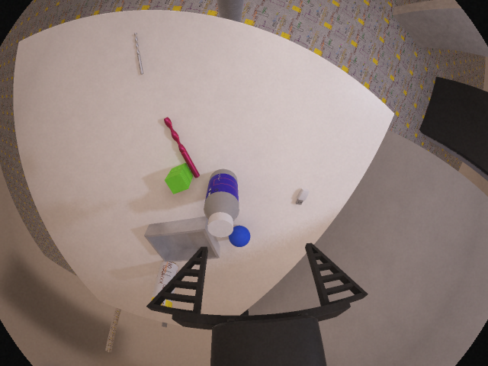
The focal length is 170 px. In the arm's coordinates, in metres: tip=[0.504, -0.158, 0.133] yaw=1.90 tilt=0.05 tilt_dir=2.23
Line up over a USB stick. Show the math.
USB stick: pixel (302, 196)
Spot straight below the gripper: (243, 157)
Gap right in the picture ≈ 0.105 m
Gap up in the picture ≈ -0.073 m
Picture right, in the arm's axes = (cos(yaw), sin(yaw)) = (cos(1.90), sin(1.90)) = (-0.323, 0.946)
Picture up, in the arm's axes = (-sin(yaw), cos(yaw)) = (-0.946, -0.323)
Move = gap right × picture right + gap up × picture up = 0.105 × (-0.323, 0.946) + (-0.073) × (-0.946, -0.323) = (0.035, 0.123) m
New position = tip + move = (0.504, -0.158) + (0.035, 0.123) = (0.539, -0.035) m
Length of the move = √(0.035² + 0.123²) = 0.128 m
Lined up before moving (within 0.02 m)? 0.128 ≥ 0.02, so no
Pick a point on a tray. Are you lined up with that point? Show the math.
Tray: pixel (182, 242)
Spot straight below the gripper: (243, 157)
Gap right in the picture ≈ -0.139 m
Gap up in the picture ≈ -0.197 m
Picture right, in the arm's axes = (cos(yaw), sin(yaw)) = (cos(1.90), sin(1.90)) = (-0.323, 0.946)
Picture up, in the arm's axes = (-sin(yaw), cos(yaw)) = (-0.946, -0.323)
Move = gap right × picture right + gap up × picture up = -0.139 × (-0.323, 0.946) + (-0.197) × (-0.946, -0.323) = (0.231, -0.068) m
New position = tip + move = (0.504, -0.158) + (0.231, -0.068) = (0.735, -0.226) m
Length of the move = √(0.231² + (-0.068)²) = 0.241 m
Lined up (within 0.02 m)? 0.241 ≥ 0.02, so no
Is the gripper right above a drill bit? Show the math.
Drill bit: pixel (182, 149)
Spot straight below the gripper: (243, 157)
Gap right in the picture ≈ -0.092 m
Gap up in the picture ≈ 0.021 m
Picture right, in the arm's axes = (cos(yaw), sin(yaw)) = (cos(1.90), sin(1.90)) = (-0.323, 0.946)
Picture up, in the arm's axes = (-sin(yaw), cos(yaw)) = (-0.946, -0.323)
Move = gap right × picture right + gap up × picture up = -0.092 × (-0.323, 0.946) + 0.021 × (-0.946, -0.323) = (0.010, -0.094) m
New position = tip + move = (0.504, -0.158) + (0.010, -0.094) = (0.514, -0.252) m
Length of the move = √(0.010² + (-0.094)²) = 0.095 m
Lined up (within 0.02 m)? 0.095 ≥ 0.02, so no
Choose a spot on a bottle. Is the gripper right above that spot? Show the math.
Bottle: pixel (222, 203)
Spot straight below the gripper: (243, 157)
Gap right in the picture ≈ -0.031 m
Gap up in the picture ≈ -0.023 m
Picture right, in the arm's axes = (cos(yaw), sin(yaw)) = (cos(1.90), sin(1.90)) = (-0.323, 0.946)
Picture up, in the arm's axes = (-sin(yaw), cos(yaw)) = (-0.946, -0.323)
Move = gap right × picture right + gap up × picture up = -0.031 × (-0.323, 0.946) + (-0.023) × (-0.946, -0.323) = (0.032, -0.022) m
New position = tip + move = (0.504, -0.158) + (0.032, -0.022) = (0.536, -0.180) m
Length of the move = √(0.032² + (-0.022)²) = 0.039 m
Lined up (within 0.02 m)? 0.039 ≥ 0.02, so no
